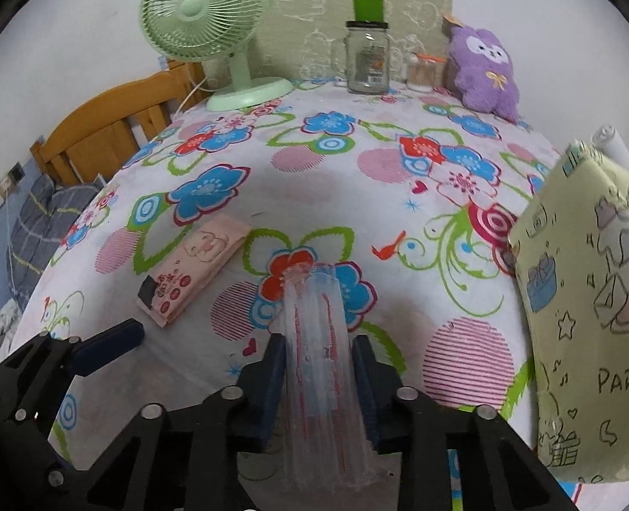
Question: What's the z-distance of the spot at (509, 162) from the camera, in inches?
Answer: around 9.6 inches

Question: How far off is the spot at (472, 374) from whoever took this picture, in inches?
Answer: around 4.4 inches

Question: Which of these two is further from the camera: the spot at (454, 201), the spot at (319, 352)?
Answer: the spot at (454, 201)

Question: What distance separates the spot at (523, 262) from the camera, in inches?
Answer: around 5.1 inches

Question: How far back from the lens is the spot at (394, 148), in inches?
Answer: around 10.1 inches

Question: Give me the direct distance from the spot at (371, 359) to the spot at (472, 374). Report lengths in inches.
Answer: around 2.6 inches

Question: Depth estimate for the spot at (371, 359), please. Report lengths in inches.
Answer: around 3.8 inches

Question: Now find how far the spot at (454, 201) is from the spot at (523, 262). Report lengths in inches.
Answer: around 3.4 inches

